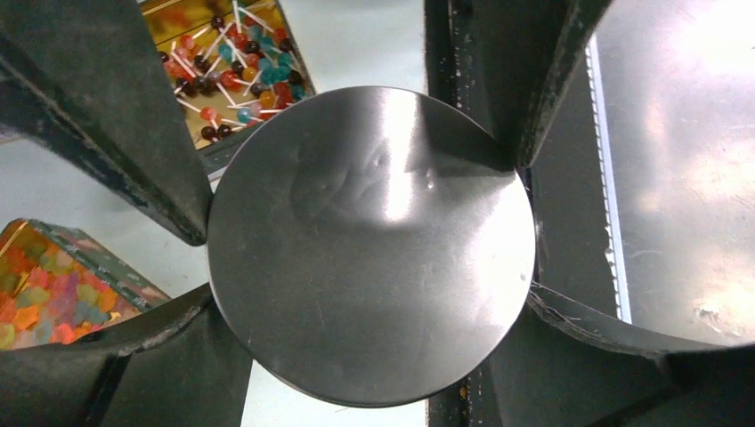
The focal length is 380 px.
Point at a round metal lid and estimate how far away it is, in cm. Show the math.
Location: (370, 237)
Endpoints: (235, 333), (503, 159)
Apparent size = √((503 − 235)² + (333 − 159)²) = 320 px
Real size ≈ 7.9 cm
Depth = focal length × real size ÷ apparent size = 380 × 7.9 ÷ 320 = 9.4 cm
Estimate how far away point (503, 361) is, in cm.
11.1
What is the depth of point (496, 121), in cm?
9.9
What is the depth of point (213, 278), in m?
0.090
